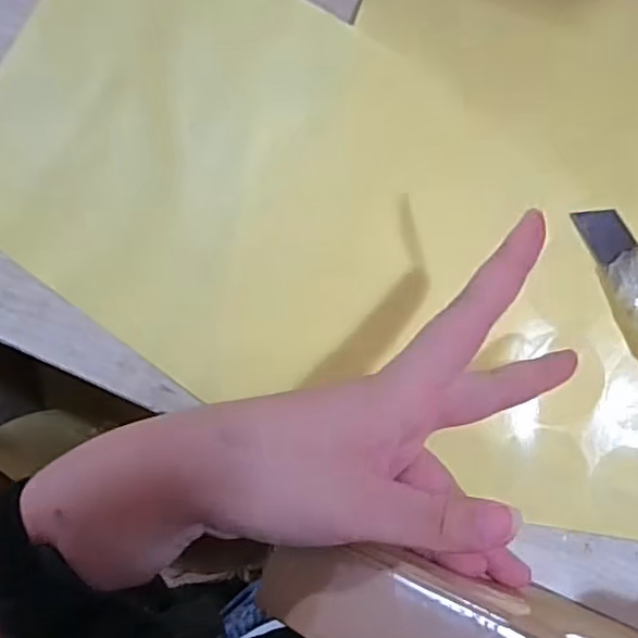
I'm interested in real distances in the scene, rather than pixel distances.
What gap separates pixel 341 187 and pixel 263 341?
0.272 feet

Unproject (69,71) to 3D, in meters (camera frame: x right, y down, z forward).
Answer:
(-0.125, -0.116, 0.370)

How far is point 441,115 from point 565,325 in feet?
0.377

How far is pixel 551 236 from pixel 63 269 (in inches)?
9.58

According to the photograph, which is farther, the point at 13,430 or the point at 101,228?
the point at 13,430

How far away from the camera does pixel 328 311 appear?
34.1 centimetres

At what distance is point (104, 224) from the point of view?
0.361 metres

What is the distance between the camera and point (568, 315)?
330mm

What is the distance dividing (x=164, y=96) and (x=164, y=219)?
59 mm

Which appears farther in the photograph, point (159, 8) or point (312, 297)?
point (159, 8)

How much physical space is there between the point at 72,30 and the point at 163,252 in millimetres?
116

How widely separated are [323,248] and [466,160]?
0.256 feet

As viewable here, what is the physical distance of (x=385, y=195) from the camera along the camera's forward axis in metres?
0.346

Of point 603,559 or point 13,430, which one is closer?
point 603,559

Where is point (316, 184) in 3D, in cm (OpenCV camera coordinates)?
(-0.2, -6.1, 35.4)

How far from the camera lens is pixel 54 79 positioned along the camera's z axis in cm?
36.8

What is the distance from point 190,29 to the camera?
1.242ft

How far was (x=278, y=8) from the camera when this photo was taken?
375 mm

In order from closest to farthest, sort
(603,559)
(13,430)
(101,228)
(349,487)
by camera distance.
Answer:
(349,487) → (603,559) → (101,228) → (13,430)

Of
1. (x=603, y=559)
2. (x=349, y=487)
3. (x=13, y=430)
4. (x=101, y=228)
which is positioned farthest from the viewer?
(x=13, y=430)

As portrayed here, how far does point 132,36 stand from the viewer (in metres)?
0.377

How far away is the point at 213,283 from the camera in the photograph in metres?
0.357

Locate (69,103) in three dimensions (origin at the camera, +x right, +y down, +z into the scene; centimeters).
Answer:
(-12.5, -10.1, 36.7)
